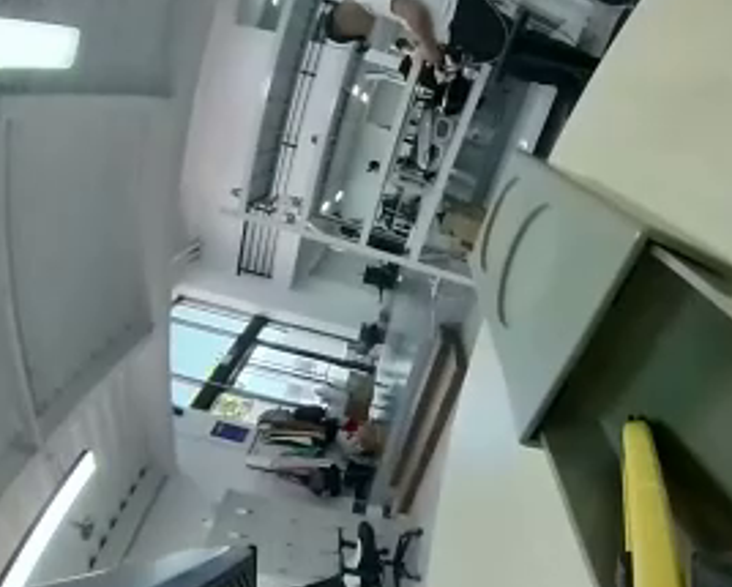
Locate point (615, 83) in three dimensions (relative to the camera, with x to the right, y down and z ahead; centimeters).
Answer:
(20.8, -19.5, 30.3)

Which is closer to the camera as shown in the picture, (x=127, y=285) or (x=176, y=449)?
(x=127, y=285)

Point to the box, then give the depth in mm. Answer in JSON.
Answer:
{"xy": [547, 282], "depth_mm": 196}

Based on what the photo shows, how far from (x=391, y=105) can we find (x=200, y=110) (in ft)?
12.538

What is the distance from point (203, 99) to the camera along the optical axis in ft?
26.421

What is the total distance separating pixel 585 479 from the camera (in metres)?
0.148

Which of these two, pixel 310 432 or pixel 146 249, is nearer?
pixel 146 249

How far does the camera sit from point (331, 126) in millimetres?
2632

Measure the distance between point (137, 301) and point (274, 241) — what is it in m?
5.167

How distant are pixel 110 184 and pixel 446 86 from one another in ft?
7.821

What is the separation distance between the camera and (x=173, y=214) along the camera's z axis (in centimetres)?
342.4

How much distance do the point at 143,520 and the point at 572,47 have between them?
500.7 centimetres

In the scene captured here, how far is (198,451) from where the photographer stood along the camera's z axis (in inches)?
186.88

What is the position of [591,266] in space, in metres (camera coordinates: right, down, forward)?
(0.093, -0.014, 0.154)

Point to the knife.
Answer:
[645, 569]

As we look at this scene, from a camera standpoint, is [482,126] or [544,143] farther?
[482,126]

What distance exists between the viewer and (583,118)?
1.167 ft

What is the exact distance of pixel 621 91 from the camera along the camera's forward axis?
0.947 feet

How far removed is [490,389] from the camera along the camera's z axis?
1.389 feet
